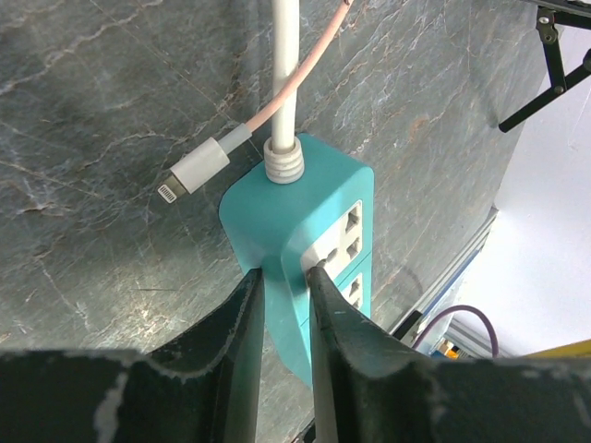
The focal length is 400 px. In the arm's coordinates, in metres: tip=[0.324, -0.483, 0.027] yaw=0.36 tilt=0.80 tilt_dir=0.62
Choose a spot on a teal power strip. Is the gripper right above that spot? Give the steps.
Teal power strip: at (275, 216)
Spot straight below the gripper: (246, 244)
Error right in the picture ≈ -0.005 m, after correcting for the viewing angle (in raw pixels, the point is right of the landing spot)
Error up in the picture ≈ 0.031 m
Picture right, in the arm's axes = (cos(yaw), sin(yaw)) = (cos(0.36), sin(0.36)) = (0.936, 0.352)
Picture up, in the arm's axes = (-sin(yaw), cos(yaw)) = (-0.352, 0.936)
Move = error right × picture right + error up × picture up = -0.005 × (0.936, 0.352) + 0.031 × (-0.352, 0.936) = (-0.016, 0.027) m
New position = tip + move = (0.324, -0.483) + (-0.016, 0.027) = (0.308, -0.456) m
Length of the move = √((-0.016)² + 0.027²) = 0.031 m
Lined up (within 0.02 m)? 0.031 ≥ 0.02, so no
